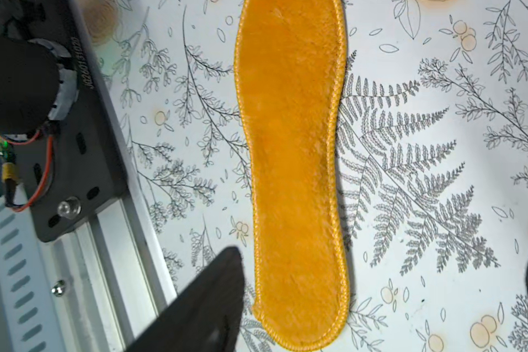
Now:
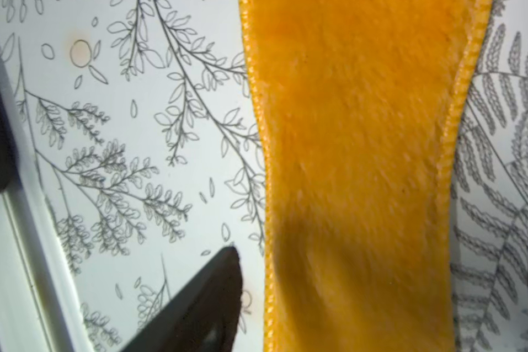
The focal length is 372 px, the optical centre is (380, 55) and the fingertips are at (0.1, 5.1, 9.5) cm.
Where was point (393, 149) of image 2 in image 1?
[304, 135]
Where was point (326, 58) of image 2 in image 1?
[273, 99]
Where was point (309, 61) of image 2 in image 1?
[265, 102]
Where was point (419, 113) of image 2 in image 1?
[314, 117]
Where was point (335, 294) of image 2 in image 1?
[284, 210]
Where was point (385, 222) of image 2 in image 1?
[303, 170]
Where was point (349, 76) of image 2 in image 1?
[283, 106]
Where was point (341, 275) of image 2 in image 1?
[285, 201]
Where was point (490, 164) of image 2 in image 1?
[352, 138]
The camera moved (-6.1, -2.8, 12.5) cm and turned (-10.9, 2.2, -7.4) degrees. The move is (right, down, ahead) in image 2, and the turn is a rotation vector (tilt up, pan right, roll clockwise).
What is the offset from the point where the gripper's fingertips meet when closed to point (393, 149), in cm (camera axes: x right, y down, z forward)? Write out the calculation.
Match in image 1: (304, 135)
Lens distortion: small
With the camera's turn undone = (304, 135) rotated by (10.9, -2.2, 7.4) degrees = (286, 52)
Parallax in x = 286 - 393 = -107 px
Pixels from centre = 286 - 380 = -94 px
Depth = (focal length * move right - pixels from centre * move ahead) / parallax = (372 * (-6.1) - (-94) * 12.5) / (-107) = (-2269.2 - (-1175)) / (-107) = -1094.2 / (-107) = 10.2 cm
Right of the camera: about 0.4 cm
Down from the camera: about 2.4 cm
From the fingertips = (right, down, depth) - fingertips = (0.4, 2.4, 10.2) - (0.1, 5.1, 9.5) = (0.3, -2.7, 0.7) cm
Between the fingers? no
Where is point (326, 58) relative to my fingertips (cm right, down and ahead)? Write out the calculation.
Match in image 1: (273, 99)
Lens distortion: small
With the camera's turn undone = (273, 99) rotated by (10.9, -2.2, 7.4) degrees = (257, 13)
Parallax in x = 257 - 326 = -69 px
Pixels from centre = 257 - 380 = -123 px
Depth = (focal length * move right - pixels from centre * move ahead) / parallax = (372 * (-6.1) - (-123) * 12.5) / (-69) = (-2269.2 - (-1537.5)) / (-69) = -731.7 / (-69) = 10.6 cm
Right of the camera = (x - centre x) * depth / focal length = (326 - 380) * 10.6 / 372 = -1.5 cm
Down from the camera = (y - centre y) * depth / focal length = (58 - 55) * 10.6 / 372 = 0.1 cm
From the fingertips = (right, down, depth) - fingertips = (-1.5, 0.1, 10.6) - (0.1, 5.1, 9.5) = (-1.6, -5.0, 1.1) cm
Between the fingers? no
